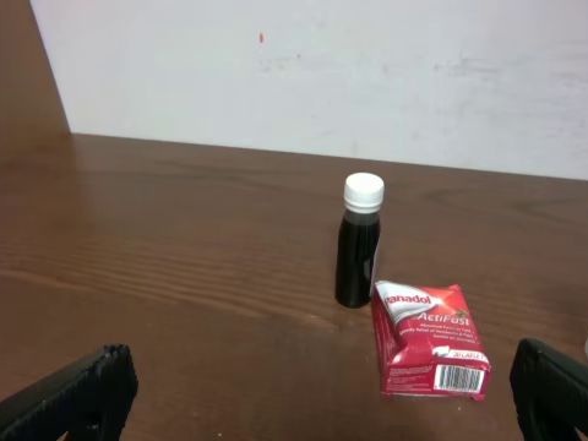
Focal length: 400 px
Input: Tell me whether the point at column 140, row 241 is closer to the camera than the white wall at column 410, row 74. (Y/N)
Output: Y
Input: Give me the depth of the point at column 448, row 310. Report lengths in mm. No need to be exact. Write numbers in words.
Output: Two hundred eighty-nine millimetres
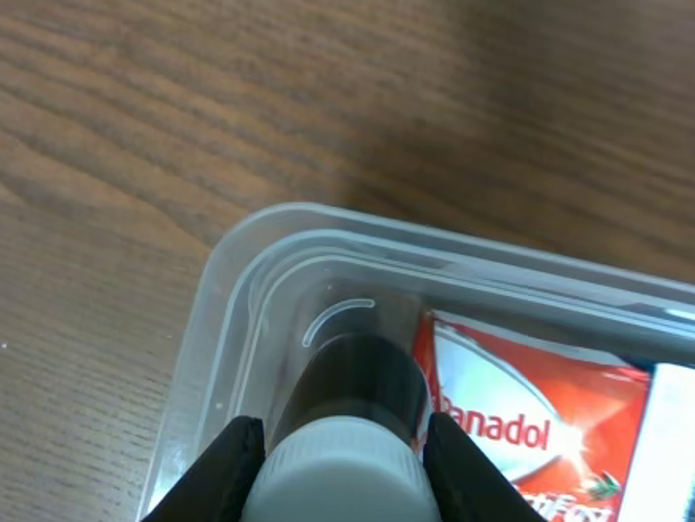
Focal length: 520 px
Input: Tell me whether the point at column 339, row 467 is closer to the camera than the point at column 326, row 151. (Y/N)
Output: Y
Input: Give me the depth of the point at column 88, row 249. Report lengths in mm. No need to be exact. Write numbers in words.
Output: One hundred ninety-eight millimetres
